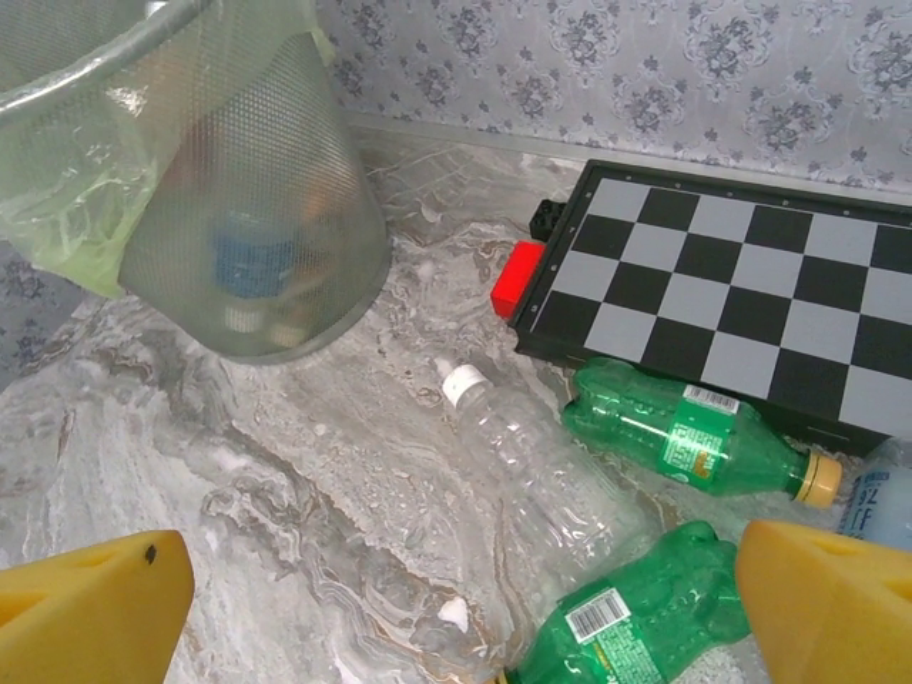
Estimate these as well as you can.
### In an image editor, if I drag the gripper horizontally until it overlaps the red block at column 516, row 280, which direction, right or left, do I drag?
[1] right
[2] left
1

### What sign is the black-and-white checkerboard at column 741, row 285's horizontal offset from centre if rightward counts as positive, positive or negative?
[1] positive
[2] negative
1

